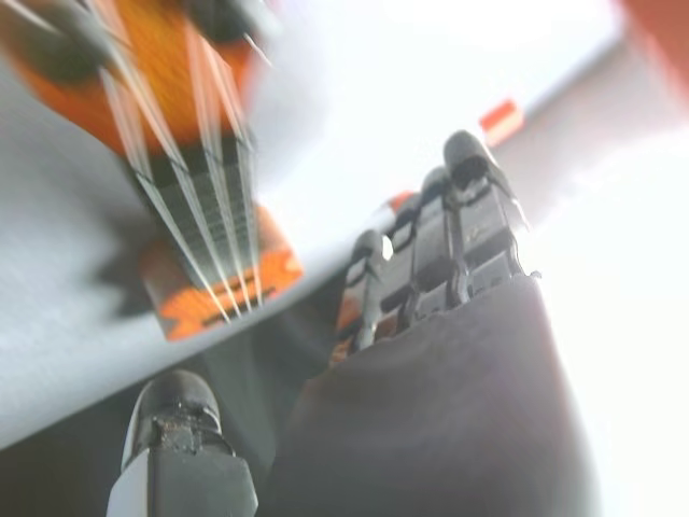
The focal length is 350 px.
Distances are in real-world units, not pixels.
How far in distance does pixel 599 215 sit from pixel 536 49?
0.679 feet

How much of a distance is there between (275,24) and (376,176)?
185 mm

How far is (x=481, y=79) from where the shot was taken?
0.711 feet

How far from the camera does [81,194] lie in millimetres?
125

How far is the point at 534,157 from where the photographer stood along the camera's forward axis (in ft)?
1.19

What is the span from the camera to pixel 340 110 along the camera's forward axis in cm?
16.8

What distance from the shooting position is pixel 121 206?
5.75 inches

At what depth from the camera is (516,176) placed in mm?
386

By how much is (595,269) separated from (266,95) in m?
0.39

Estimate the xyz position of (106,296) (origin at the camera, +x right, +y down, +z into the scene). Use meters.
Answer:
(-0.160, 0.018, 0.215)

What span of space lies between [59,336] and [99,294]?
0.06 metres

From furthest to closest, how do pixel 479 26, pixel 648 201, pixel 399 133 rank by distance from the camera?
pixel 648 201 → pixel 399 133 → pixel 479 26

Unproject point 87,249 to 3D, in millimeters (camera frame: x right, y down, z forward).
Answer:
(-128, -9, 160)

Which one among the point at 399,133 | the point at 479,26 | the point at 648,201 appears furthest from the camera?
the point at 648,201

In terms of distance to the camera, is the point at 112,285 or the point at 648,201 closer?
the point at 112,285

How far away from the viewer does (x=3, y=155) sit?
93mm

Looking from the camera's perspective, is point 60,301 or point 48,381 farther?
point 48,381

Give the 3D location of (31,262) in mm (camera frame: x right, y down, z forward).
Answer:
(-140, -3, 144)

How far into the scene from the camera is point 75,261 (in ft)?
0.53

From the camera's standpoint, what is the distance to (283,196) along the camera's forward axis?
22.5cm

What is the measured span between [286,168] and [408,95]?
0.251ft

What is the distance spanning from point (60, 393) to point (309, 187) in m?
0.35

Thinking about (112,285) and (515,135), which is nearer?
(112,285)
